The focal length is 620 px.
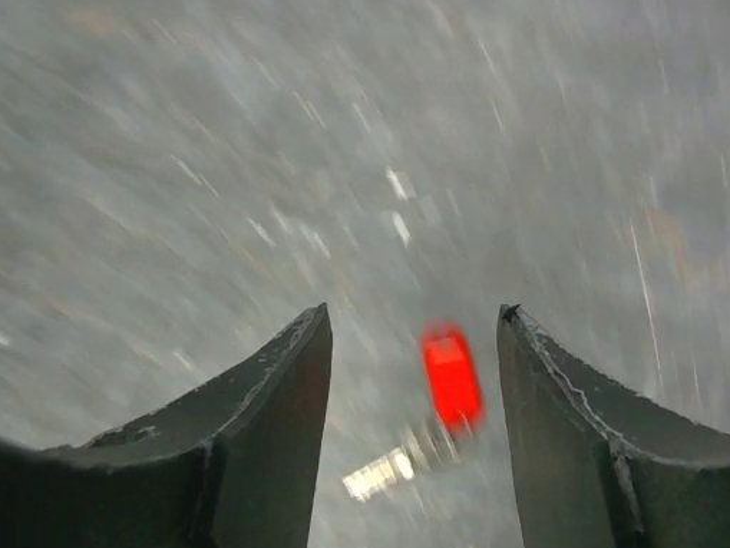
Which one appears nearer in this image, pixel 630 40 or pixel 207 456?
pixel 207 456

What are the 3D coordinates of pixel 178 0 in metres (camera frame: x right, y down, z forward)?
(-0.117, -0.173, 0.395)

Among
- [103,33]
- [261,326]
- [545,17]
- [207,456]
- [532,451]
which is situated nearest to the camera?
[207,456]

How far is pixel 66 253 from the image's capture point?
0.35 meters

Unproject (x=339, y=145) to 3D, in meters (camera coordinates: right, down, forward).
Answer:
(-0.014, -0.071, 0.344)

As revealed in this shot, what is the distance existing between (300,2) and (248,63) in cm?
5.1

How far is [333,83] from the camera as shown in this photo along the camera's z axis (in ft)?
1.17

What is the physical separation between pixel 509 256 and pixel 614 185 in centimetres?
6.7

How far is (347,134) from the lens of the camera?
34.5 cm

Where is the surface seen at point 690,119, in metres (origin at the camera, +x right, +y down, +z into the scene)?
(0.173, -0.082, 0.311)

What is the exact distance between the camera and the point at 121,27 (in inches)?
15.57

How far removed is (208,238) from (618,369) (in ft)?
0.72

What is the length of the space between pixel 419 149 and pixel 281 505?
0.855 ft

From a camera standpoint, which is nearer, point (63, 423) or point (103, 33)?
point (63, 423)

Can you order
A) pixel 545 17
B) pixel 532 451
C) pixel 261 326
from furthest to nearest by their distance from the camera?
pixel 545 17 → pixel 261 326 → pixel 532 451

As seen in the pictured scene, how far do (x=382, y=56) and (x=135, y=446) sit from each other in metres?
0.32

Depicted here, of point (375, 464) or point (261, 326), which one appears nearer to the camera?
point (375, 464)

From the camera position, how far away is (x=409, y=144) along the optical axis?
33.6cm

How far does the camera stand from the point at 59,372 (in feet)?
1.09

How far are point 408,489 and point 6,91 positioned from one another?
338 millimetres

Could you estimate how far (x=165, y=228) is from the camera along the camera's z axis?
347 millimetres

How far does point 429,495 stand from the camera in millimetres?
282

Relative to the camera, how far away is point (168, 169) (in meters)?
0.36
